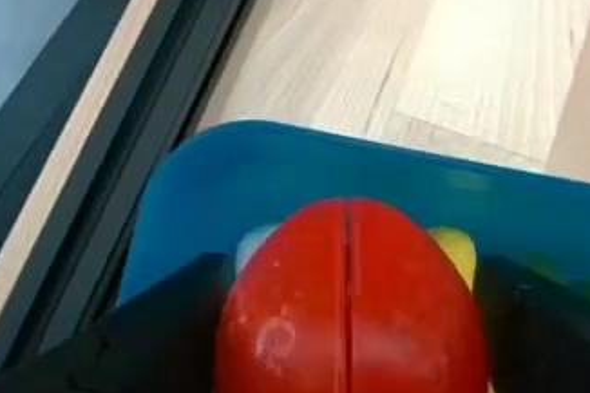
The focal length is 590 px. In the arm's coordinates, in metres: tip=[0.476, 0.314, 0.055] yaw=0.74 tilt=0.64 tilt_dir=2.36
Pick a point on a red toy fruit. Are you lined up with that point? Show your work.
Red toy fruit: at (353, 352)
Spot straight below the gripper: (354, 280)
Offset right in the picture ≈ -0.002 m
Offset up in the picture ≈ -0.013 m
Picture right, in the arm's axes = (cos(yaw), sin(yaw)) = (cos(0.74), sin(0.74)) = (0.738, 0.674)
Picture up, in the arm's axes = (-sin(yaw), cos(yaw)) = (-0.674, 0.738)
Move = offset right × picture right + offset up × picture up = -0.002 × (0.738, 0.674) + (-0.013) × (-0.674, 0.738) = (0.007, -0.011) m
Target = tip + move = (0.476, 0.314) + (0.007, -0.011) = (0.483, 0.303) m
Length of the move = √(0.007² + (-0.011)²) = 0.013 m
Lined up (within 0.02 m)? 0.013 < 0.02, so yes
